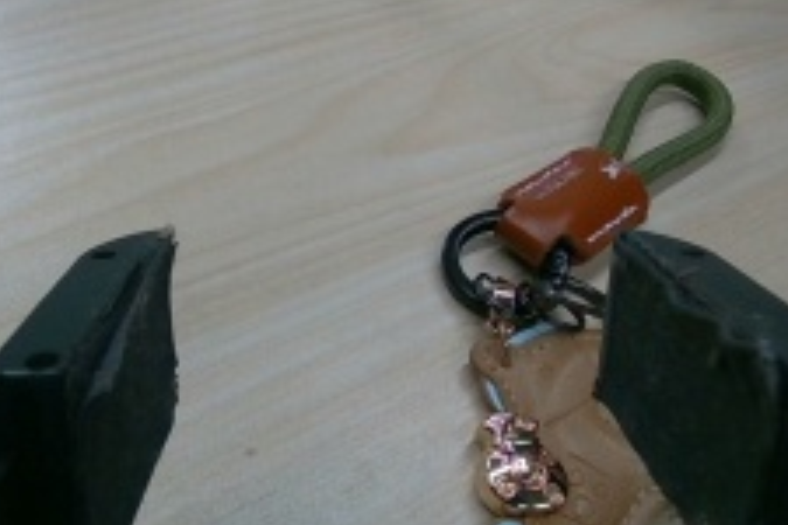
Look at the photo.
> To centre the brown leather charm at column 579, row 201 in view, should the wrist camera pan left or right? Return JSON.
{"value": "right"}
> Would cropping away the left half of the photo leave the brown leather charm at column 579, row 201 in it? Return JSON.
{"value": "yes"}
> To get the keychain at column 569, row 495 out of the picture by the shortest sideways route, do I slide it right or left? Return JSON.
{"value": "right"}
